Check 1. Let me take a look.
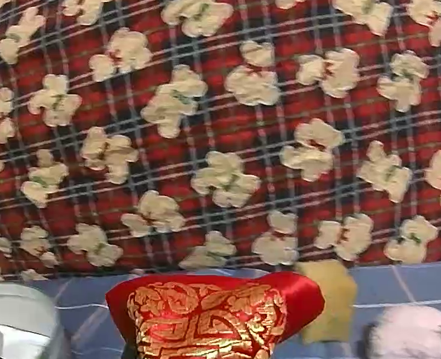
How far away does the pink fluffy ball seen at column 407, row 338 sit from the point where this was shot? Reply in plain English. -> Close to 24.1 cm.
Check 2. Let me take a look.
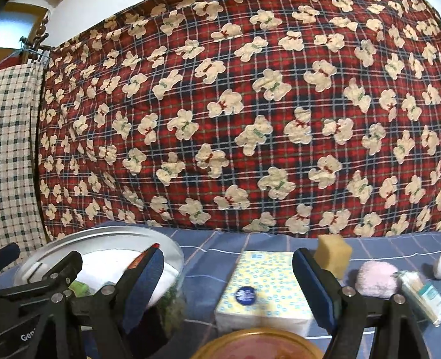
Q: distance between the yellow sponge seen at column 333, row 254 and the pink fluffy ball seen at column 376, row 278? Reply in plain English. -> approx 8.1 cm
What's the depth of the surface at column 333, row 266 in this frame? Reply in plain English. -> 23.7 cm, roughly.
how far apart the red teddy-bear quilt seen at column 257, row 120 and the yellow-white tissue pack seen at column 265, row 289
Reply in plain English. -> Somewhere around 31.6 cm.
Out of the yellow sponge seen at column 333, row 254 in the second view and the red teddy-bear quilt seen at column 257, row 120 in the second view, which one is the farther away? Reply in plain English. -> Farther: the red teddy-bear quilt
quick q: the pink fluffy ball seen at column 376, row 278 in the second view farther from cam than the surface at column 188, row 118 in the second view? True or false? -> false
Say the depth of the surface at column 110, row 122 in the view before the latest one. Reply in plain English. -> It's 44.1 cm away.
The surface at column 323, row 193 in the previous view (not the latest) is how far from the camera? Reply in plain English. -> I'd estimate 44.7 cm.
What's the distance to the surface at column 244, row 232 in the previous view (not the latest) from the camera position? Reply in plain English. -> Somewhere near 46.7 cm.
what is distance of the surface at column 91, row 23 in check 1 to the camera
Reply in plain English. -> The depth is 41.8 cm.
